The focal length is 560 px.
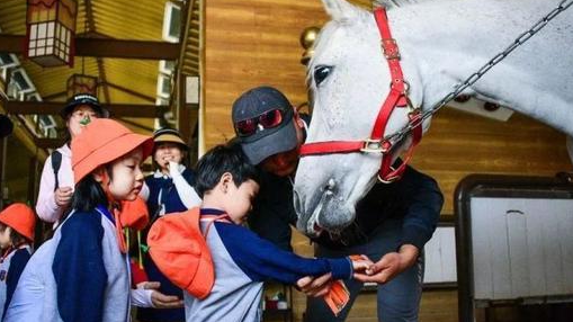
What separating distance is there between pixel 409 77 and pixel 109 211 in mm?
978

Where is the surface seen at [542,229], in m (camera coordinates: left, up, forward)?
(-1.39, -0.37, 3.04)

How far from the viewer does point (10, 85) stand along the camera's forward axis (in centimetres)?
1250

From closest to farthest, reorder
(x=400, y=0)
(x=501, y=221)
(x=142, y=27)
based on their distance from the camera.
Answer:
1. (x=400, y=0)
2. (x=501, y=221)
3. (x=142, y=27)

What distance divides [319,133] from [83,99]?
1.66m

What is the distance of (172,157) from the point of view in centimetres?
363

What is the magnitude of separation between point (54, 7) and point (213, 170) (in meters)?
5.96

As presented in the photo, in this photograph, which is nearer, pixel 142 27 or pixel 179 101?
pixel 179 101

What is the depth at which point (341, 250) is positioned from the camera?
6.56ft

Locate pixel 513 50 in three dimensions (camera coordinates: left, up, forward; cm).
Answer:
(-64, 31, 158)

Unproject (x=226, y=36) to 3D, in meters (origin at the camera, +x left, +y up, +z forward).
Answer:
(0.58, 1.20, 5.36)

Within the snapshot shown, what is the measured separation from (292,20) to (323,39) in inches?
158

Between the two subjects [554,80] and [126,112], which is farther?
[126,112]

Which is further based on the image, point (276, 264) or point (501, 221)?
point (501, 221)

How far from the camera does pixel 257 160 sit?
167cm

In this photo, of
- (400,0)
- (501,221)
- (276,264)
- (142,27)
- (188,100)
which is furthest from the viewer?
(142,27)

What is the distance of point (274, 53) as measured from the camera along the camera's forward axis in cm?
546

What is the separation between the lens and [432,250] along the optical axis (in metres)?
5.31

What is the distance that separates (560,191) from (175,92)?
300 inches

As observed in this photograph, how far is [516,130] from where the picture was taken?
631cm

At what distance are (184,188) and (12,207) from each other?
50.9 inches

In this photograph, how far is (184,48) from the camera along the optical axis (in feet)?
24.8

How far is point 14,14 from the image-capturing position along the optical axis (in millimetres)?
9840
